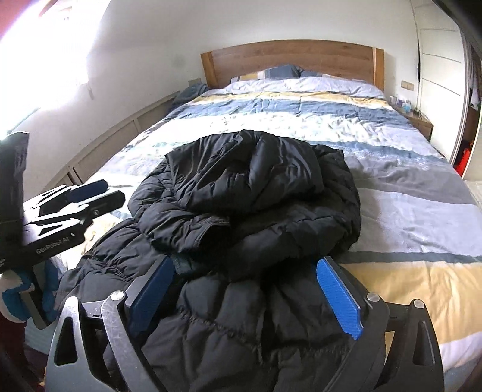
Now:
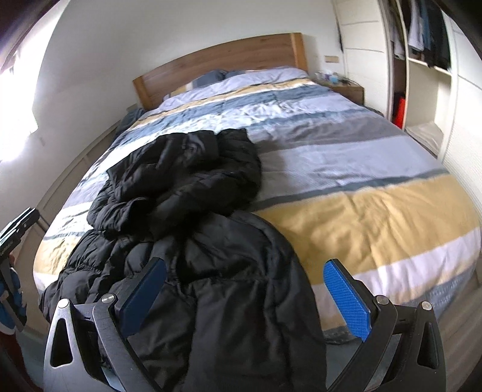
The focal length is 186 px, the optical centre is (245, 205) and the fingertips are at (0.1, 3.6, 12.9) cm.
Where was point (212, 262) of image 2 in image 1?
[306, 332]
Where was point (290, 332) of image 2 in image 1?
out of view
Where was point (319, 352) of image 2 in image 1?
out of view
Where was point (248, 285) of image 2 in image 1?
[335, 361]
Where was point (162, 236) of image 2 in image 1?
[242, 279]
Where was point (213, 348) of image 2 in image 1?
out of view
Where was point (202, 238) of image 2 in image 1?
[295, 297]
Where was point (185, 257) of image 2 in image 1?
[272, 317]
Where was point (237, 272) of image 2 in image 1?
[327, 344]
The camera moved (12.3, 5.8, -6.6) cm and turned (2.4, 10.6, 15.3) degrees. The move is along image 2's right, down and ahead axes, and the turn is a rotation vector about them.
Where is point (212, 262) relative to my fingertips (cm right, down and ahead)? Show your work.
Match in image 1: (306, 332)
Lens distortion: too large to triangulate
Depth by eye ≈ 25.0 cm
Right of the camera ≈ -4.6 cm
Down from the camera ≈ 8.1 cm
From the fingertips = (right, down, depth) - fingertips = (-4.6, 8.1, 25.0) - (0.1, 3.6, 12.9) = (-4.7, 4.5, 12.1) cm
Would closing now pinch that exact spot? no
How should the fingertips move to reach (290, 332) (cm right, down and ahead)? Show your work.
Match in image 1: out of view, so can't triangulate
Depth by eye ≈ 16.1 cm
Right of the camera ≈ 4.9 cm
Down from the camera ≈ 13.6 cm
From the fingertips = (right, down, depth) - fingertips = (4.9, 13.6, 16.1) - (0.1, 3.6, 12.9) = (4.8, 10.0, 3.2) cm
Would closing now pinch that exact spot? no
